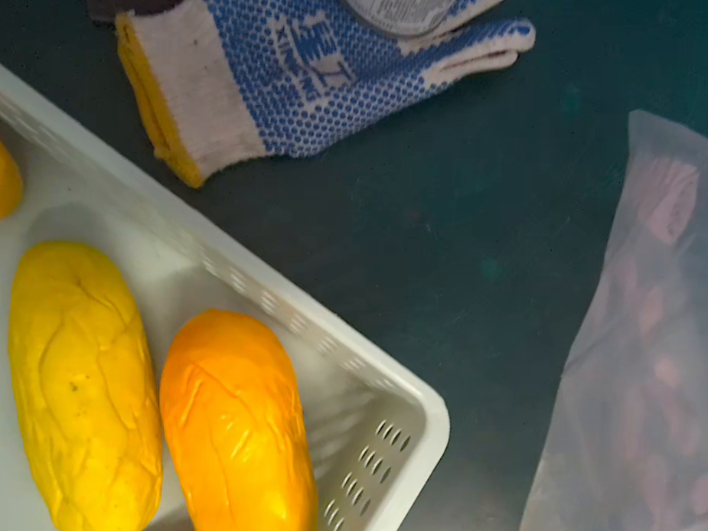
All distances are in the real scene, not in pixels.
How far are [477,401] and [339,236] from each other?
0.384ft

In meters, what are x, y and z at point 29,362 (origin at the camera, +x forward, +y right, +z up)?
(0.228, -0.121, -0.037)

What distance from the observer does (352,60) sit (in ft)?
0.946

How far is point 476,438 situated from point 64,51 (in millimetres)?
268

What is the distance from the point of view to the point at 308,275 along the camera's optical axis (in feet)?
0.932

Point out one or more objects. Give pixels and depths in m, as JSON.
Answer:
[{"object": "basket", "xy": [377, 451], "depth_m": 0.239}, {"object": "orange mango", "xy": [238, 454], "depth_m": 0.218}, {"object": "yellow mango", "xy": [83, 394], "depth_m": 0.223}]

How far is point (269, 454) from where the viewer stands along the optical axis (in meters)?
0.218

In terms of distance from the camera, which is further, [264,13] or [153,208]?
[264,13]

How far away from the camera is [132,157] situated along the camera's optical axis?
0.924ft

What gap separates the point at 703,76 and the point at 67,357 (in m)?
0.404

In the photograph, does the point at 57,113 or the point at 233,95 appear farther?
the point at 233,95

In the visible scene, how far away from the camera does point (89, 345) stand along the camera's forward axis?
0.755 ft

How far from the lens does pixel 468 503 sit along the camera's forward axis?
278mm

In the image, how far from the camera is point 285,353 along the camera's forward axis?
0.243 m

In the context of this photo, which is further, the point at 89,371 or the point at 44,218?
the point at 44,218

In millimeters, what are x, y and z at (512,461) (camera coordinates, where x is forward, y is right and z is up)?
(285, 94, -111)

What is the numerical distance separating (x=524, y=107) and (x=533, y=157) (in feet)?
0.095

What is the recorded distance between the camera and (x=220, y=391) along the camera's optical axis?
8.78 inches
